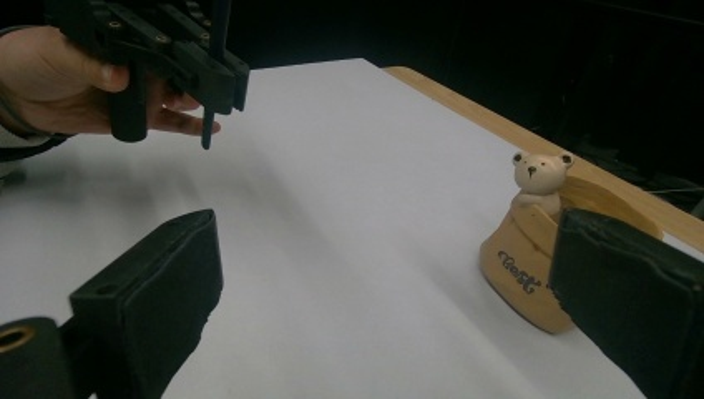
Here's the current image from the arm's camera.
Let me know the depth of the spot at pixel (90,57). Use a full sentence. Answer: The spot at pixel (90,57) appears at a camera distance of 206 millimetres.
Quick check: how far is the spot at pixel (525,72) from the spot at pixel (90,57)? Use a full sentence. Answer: The spot at pixel (525,72) and the spot at pixel (90,57) are 1568 millimetres apart.
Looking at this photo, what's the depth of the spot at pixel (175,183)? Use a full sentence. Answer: The spot at pixel (175,183) lies at roughly 328 millimetres from the camera.
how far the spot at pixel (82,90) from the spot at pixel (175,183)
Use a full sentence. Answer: The spot at pixel (82,90) and the spot at pixel (175,183) are 108 millimetres apart.
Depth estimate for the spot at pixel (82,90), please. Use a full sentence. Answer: Along the camera's viewing axis, the spot at pixel (82,90) is 240 millimetres out.
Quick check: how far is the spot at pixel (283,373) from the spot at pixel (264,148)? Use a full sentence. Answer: In the real scene, the spot at pixel (283,373) and the spot at pixel (264,148) are separated by 247 millimetres, point to point.
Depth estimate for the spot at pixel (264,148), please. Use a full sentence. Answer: The spot at pixel (264,148) appears at a camera distance of 389 millimetres.
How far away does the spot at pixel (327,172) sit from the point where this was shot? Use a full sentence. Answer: The picture puts the spot at pixel (327,172) at a depth of 365 millimetres.
